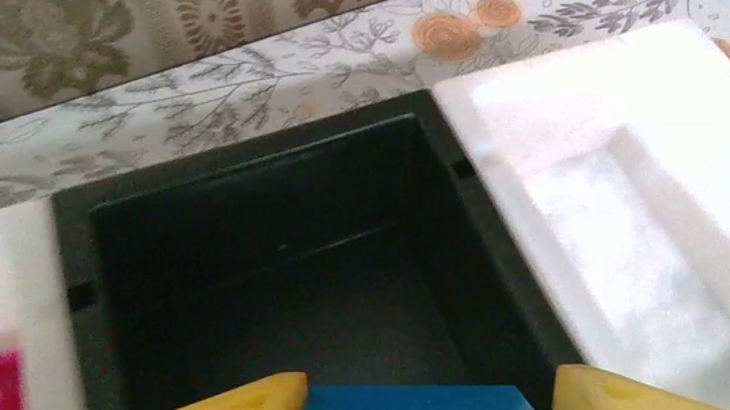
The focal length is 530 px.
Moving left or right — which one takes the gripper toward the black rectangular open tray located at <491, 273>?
right
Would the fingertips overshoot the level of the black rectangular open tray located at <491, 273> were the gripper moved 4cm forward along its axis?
nope
